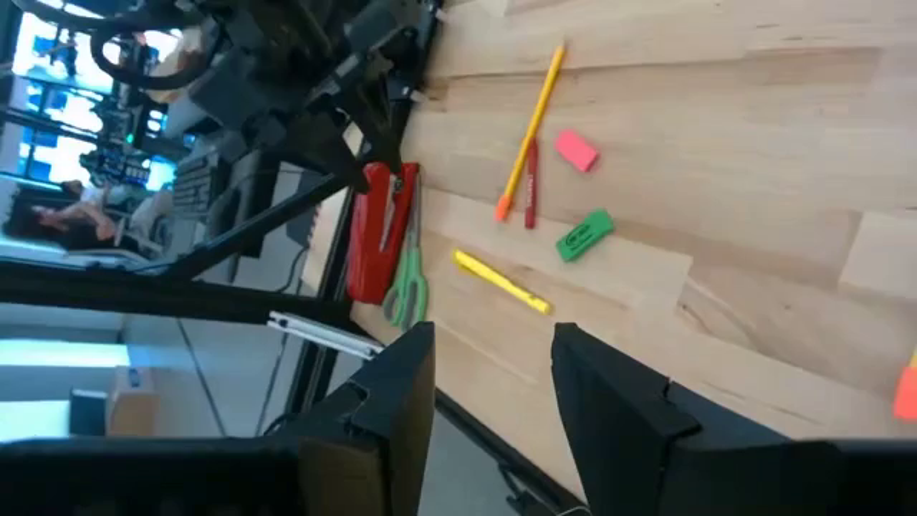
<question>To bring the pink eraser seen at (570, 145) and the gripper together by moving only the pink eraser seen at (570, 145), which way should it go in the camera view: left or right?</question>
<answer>Left</answer>
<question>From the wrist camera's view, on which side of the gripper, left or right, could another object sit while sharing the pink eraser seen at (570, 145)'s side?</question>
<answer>Right</answer>
